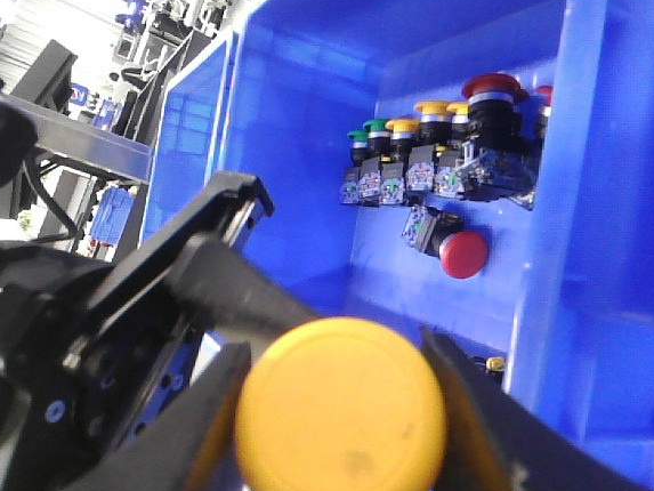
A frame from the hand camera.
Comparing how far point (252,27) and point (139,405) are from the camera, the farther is point (252,27).
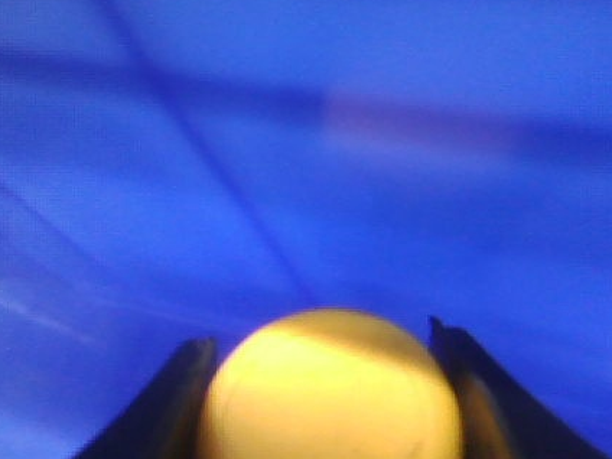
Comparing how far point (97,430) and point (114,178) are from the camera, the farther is point (97,430).
